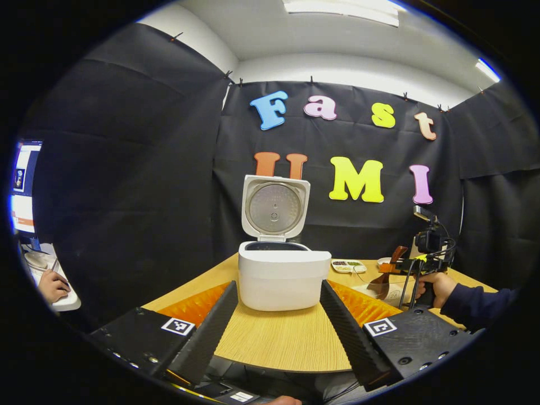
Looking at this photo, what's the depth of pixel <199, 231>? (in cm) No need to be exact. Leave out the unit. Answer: 95
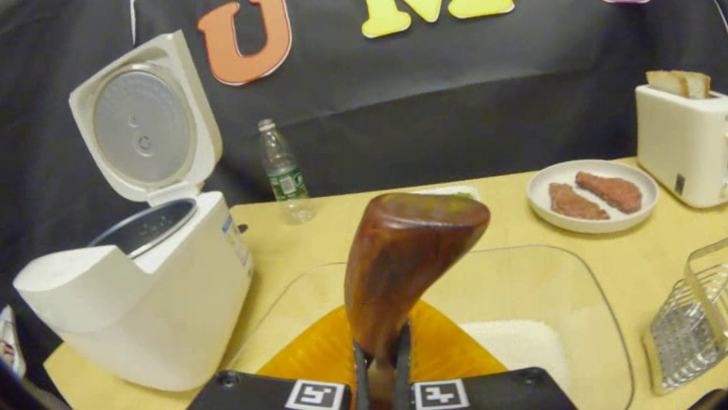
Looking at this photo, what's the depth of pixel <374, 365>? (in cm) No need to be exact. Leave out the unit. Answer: 10
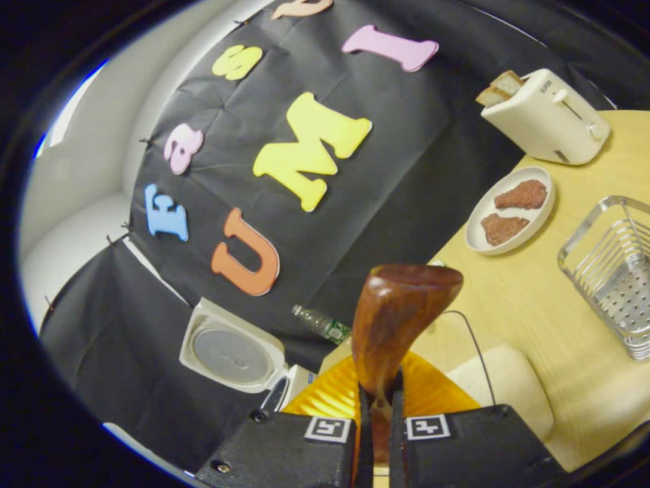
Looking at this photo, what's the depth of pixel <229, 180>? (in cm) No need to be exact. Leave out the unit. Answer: 84
